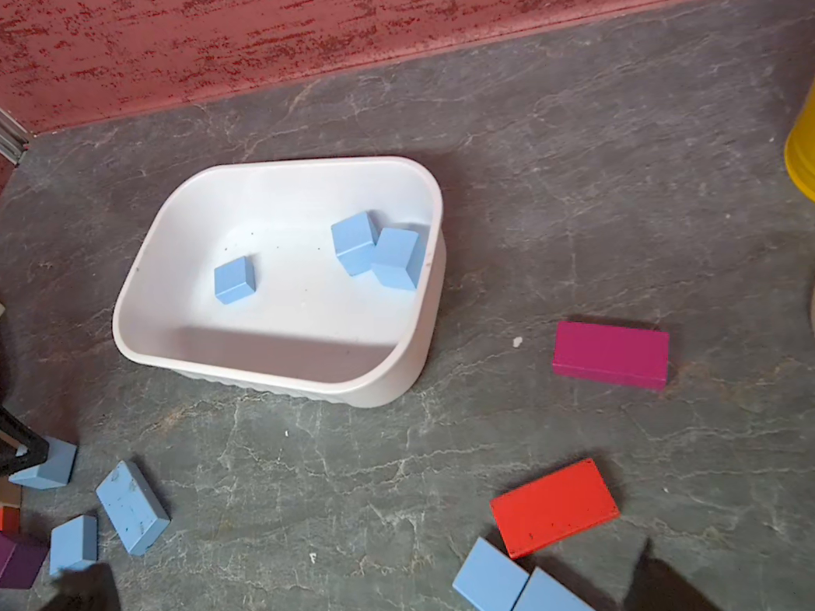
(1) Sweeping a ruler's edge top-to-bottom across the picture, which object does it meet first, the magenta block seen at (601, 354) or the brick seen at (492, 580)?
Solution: the magenta block
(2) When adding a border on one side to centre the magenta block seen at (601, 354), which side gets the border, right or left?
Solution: right
